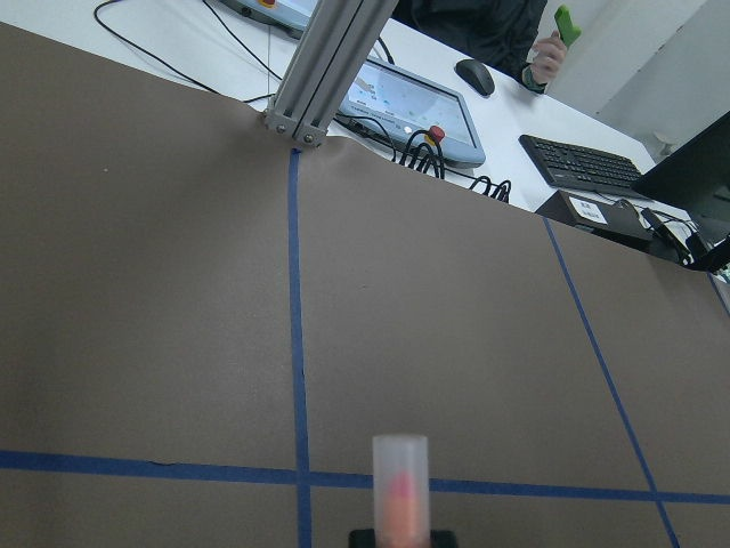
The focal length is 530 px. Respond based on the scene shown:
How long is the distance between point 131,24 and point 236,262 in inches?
20.19

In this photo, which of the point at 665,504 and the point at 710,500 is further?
the point at 710,500

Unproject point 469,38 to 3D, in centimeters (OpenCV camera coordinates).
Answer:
(28.2, -64.4, 143.2)

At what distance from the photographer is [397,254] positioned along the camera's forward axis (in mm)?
571

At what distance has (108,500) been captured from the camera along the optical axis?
0.311 metres

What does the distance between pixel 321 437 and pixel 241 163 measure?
28.6 cm

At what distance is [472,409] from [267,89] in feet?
1.929

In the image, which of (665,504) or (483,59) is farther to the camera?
(483,59)

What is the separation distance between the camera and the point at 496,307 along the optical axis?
0.600 metres

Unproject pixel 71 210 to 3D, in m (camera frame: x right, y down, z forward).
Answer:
(-0.228, -0.051, 0.411)

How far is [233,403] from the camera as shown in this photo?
383 mm

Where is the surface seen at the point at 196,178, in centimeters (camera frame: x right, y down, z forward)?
(-15.7, -9.1, 49.3)

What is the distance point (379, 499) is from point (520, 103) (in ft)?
4.307

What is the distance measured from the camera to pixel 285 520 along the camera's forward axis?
1.159ft

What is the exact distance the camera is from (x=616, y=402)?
0.607 m

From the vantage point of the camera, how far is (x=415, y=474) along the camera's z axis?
14.7 centimetres

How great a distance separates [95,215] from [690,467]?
66.9 centimetres

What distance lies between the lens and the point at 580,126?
1.415 metres

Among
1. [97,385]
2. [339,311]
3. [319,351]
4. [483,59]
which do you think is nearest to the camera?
[97,385]

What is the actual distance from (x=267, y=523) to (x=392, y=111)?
2.397 feet

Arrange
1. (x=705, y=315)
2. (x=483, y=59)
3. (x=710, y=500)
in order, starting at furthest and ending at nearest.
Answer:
(x=483, y=59), (x=705, y=315), (x=710, y=500)

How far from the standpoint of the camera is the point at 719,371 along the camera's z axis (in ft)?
2.524

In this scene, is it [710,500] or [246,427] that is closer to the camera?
[246,427]
